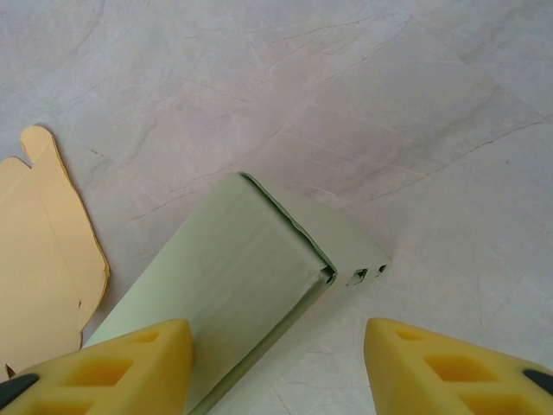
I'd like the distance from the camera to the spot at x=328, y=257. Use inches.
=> Depth: 3.3 inches.
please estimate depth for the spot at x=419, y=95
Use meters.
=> Estimated at 0.173 meters.
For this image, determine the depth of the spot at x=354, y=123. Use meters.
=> I'd estimate 0.187 meters.
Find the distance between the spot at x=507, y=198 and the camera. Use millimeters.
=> It's 152 millimeters away.
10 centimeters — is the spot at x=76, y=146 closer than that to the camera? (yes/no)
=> no
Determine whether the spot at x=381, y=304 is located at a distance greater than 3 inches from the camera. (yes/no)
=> yes
